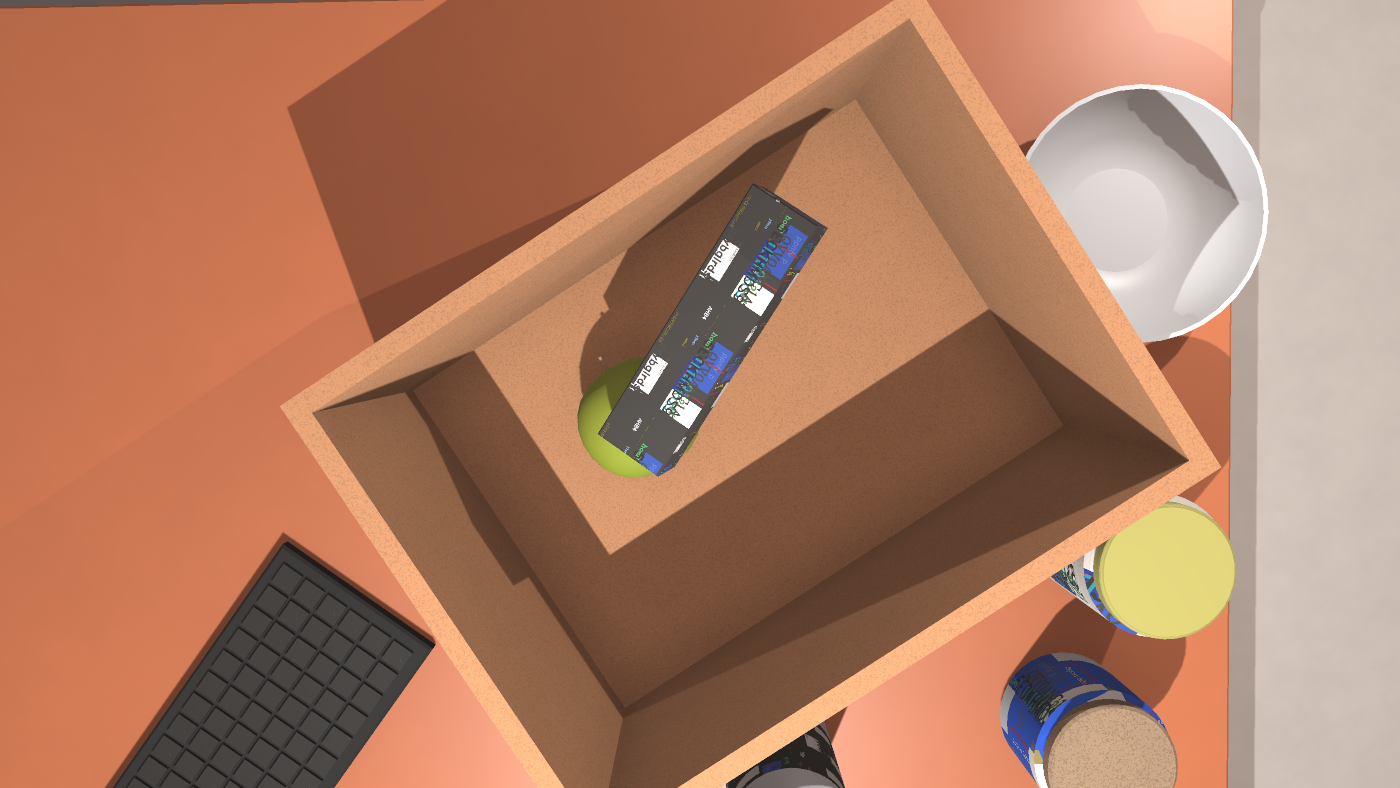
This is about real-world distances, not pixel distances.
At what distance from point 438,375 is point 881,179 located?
1.128 ft

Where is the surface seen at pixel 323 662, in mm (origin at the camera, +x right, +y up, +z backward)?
(-268, -191, -836)

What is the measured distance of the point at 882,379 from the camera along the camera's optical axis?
2.747ft

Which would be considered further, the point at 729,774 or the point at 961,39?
the point at 961,39

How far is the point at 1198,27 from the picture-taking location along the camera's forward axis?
826 millimetres

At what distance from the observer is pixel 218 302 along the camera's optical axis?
2.750 feet

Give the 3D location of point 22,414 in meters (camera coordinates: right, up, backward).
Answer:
(-0.486, -0.015, -0.843)

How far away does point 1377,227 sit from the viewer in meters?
1.75

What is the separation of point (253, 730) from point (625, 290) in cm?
41.3

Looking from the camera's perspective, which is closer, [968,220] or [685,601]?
[968,220]

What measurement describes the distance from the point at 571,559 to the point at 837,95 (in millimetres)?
371

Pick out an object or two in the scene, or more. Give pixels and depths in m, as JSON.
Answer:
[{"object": "jar", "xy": [1084, 727], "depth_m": 0.739}, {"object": "bowl", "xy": [1157, 201], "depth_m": 0.829}]

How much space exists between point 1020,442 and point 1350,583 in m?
1.23

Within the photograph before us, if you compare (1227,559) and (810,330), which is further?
(810,330)

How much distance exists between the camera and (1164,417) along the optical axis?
62.1cm

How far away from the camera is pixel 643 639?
33.41 inches

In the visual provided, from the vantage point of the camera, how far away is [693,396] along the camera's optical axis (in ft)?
2.31

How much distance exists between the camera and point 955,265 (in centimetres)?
83.3
